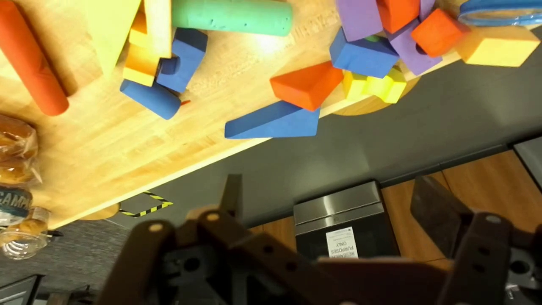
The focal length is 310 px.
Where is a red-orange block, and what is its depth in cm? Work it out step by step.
Pixel: (303, 87)
Edges: (279, 98), (342, 79)
Span in the image = sqrt((342 - 279)^2 + (98 - 79)^2) = 66 px
Physical span ≈ 9.3 cm
Depth = focal length * physical span / span in the image = 310 * 9.3 / 66 = 43.7 cm
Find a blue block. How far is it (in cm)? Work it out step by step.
Pixel: (279, 121)
Edges: (230, 120), (318, 118)
Span in the image = sqrt((318 - 230)^2 + (120 - 118)^2) = 88 px
Physical span ≈ 14.4 cm
Depth = focal length * physical span / span in the image = 310 * 14.4 / 88 = 50.7 cm
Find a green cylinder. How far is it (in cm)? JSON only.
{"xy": [243, 16], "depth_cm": 32.9}
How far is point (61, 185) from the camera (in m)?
0.641
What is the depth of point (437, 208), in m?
0.138
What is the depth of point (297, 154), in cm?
211.7
